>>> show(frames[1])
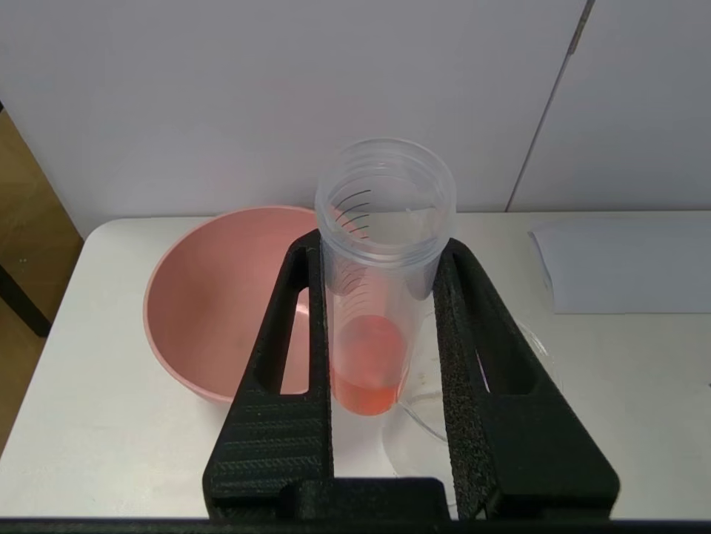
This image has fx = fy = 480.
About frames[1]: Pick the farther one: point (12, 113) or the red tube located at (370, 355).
point (12, 113)
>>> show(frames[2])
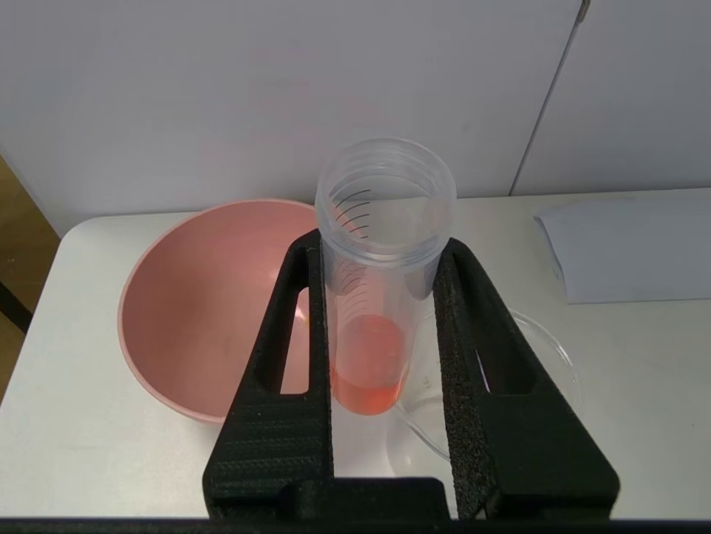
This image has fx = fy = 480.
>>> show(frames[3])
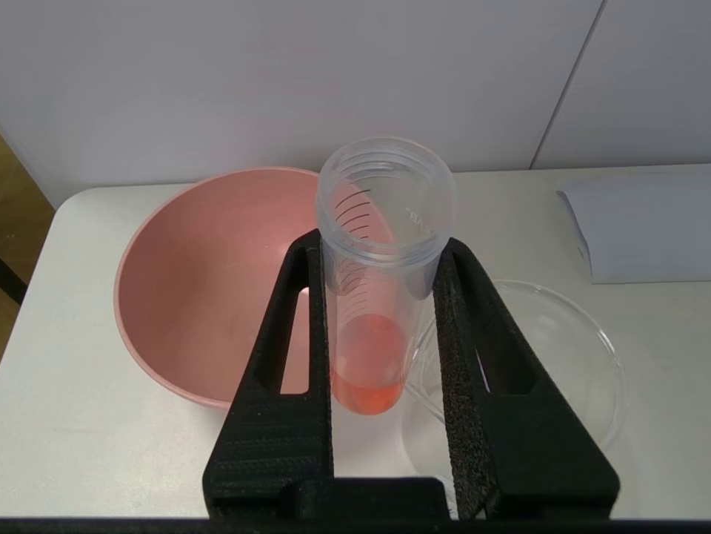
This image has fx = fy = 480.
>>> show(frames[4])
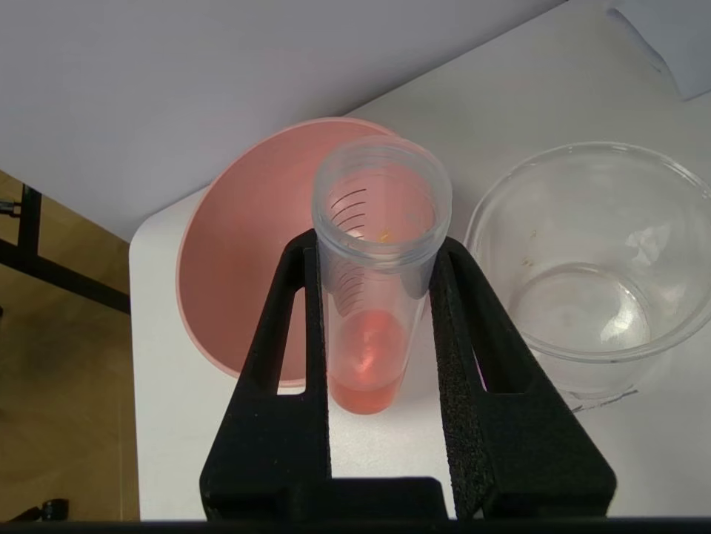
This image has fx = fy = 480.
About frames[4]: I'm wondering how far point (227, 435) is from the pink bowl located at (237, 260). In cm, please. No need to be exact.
about 23 centimeters
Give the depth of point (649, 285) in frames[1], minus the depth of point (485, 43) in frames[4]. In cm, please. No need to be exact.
6 centimeters
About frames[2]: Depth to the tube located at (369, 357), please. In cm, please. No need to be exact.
about 14 centimeters
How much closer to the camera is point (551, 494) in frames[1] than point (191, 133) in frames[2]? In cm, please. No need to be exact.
28 centimeters
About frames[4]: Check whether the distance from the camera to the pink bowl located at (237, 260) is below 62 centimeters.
yes
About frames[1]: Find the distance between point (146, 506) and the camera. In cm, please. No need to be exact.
about 29 centimeters
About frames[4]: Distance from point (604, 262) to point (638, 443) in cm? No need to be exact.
about 9 centimeters
